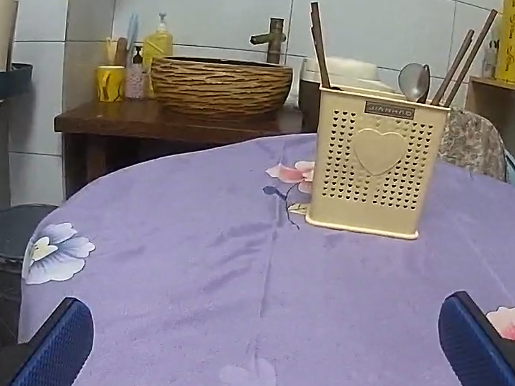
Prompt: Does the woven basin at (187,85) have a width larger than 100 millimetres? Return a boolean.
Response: true

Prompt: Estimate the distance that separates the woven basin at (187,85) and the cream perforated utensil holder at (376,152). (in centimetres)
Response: 66.0 centimetres

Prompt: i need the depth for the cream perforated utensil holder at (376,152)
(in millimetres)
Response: 449 millimetres

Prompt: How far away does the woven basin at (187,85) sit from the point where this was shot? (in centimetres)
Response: 100.4 centimetres

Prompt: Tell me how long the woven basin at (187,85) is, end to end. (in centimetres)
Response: 34.9 centimetres

